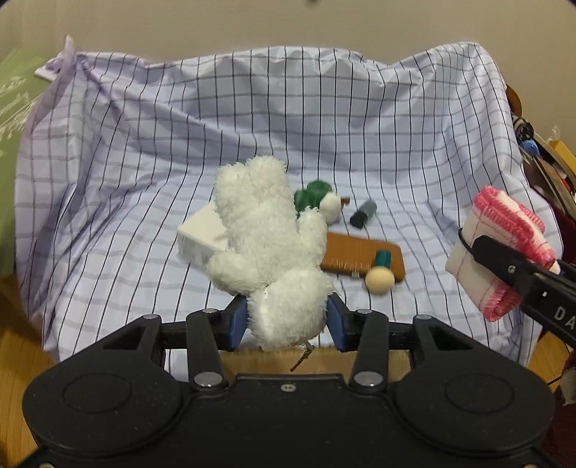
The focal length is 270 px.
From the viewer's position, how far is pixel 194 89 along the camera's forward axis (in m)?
0.441

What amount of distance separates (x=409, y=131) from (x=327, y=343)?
0.460 metres

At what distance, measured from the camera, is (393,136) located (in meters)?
0.522

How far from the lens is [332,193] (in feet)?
1.440

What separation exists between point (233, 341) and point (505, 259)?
15.3cm

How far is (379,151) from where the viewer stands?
546 mm

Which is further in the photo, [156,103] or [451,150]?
[451,150]

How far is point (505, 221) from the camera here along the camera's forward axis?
0.124 metres

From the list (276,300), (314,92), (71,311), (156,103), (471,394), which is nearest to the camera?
(471,394)

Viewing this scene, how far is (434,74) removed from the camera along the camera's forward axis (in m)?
0.447

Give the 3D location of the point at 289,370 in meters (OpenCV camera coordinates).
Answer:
(0.002, 0.150, 0.272)

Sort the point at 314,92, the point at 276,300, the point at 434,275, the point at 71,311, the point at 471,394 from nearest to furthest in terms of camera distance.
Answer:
the point at 471,394 → the point at 276,300 → the point at 71,311 → the point at 434,275 → the point at 314,92

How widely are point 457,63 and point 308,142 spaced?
0.434m

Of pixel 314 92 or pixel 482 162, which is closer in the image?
pixel 482 162

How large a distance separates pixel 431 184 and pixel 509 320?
1.097ft

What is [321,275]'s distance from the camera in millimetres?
143

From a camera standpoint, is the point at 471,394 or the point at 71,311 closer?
the point at 471,394

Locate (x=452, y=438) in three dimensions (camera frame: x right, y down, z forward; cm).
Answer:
(3.2, 4.0, 3.4)

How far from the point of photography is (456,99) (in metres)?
0.501

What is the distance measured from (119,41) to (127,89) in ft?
0.460

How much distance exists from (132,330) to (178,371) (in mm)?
215

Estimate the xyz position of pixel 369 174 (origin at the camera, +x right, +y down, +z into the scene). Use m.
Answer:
(0.180, -0.130, 0.569)

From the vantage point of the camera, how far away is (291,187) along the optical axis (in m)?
0.540
